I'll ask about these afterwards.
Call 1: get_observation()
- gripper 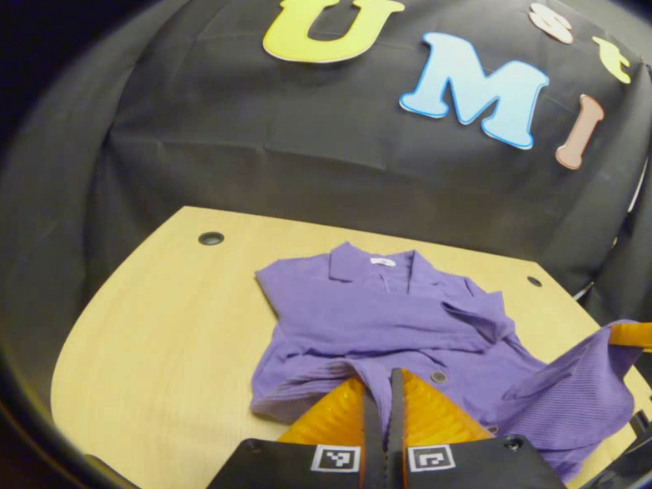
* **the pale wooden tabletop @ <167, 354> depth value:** 29.6 cm
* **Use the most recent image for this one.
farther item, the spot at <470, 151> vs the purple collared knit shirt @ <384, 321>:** The spot at <470, 151>
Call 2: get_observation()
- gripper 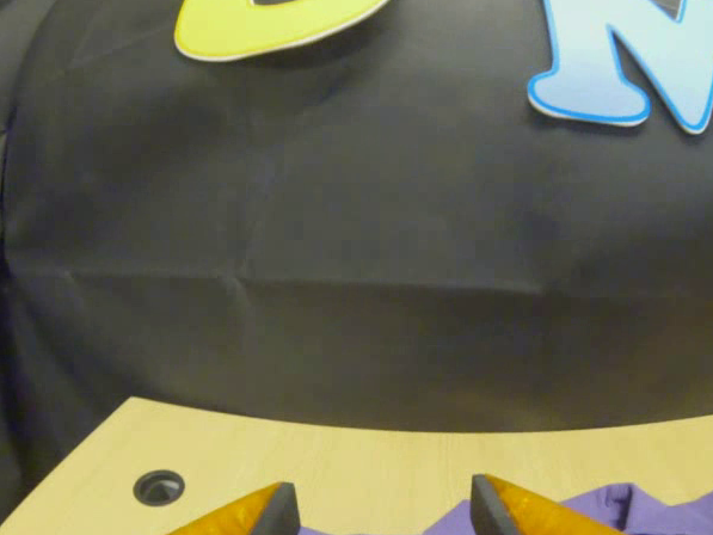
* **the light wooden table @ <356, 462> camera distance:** 35.4 cm
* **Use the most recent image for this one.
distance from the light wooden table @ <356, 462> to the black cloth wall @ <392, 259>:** 24.5 cm
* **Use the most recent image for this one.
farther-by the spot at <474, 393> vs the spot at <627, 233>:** 7.2 cm
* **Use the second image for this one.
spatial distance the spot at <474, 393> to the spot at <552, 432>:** 12.0 cm
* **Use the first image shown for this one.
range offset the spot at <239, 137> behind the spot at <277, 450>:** 59.4 cm
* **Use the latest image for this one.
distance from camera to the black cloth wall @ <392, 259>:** 38.2 cm
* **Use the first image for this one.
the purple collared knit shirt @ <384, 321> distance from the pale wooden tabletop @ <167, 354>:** 32.9 cm
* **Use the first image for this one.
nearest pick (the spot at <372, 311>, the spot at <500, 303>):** The spot at <372, 311>
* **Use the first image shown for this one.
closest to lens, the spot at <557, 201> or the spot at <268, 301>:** The spot at <268, 301>
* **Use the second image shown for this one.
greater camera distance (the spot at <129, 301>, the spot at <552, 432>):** The spot at <129, 301>
